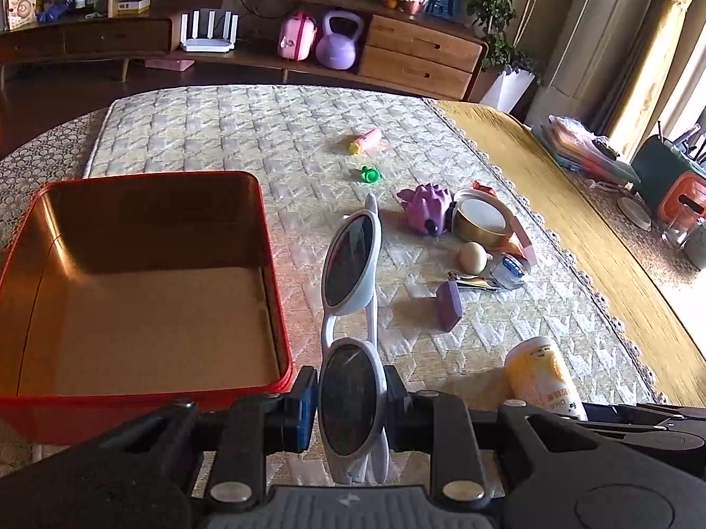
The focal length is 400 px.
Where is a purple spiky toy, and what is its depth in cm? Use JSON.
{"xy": [426, 203], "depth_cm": 35.4}
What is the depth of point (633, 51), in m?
1.175
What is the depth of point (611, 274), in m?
0.430
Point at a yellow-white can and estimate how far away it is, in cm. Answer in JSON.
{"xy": [535, 368], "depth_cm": 25.3}
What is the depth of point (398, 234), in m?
0.376
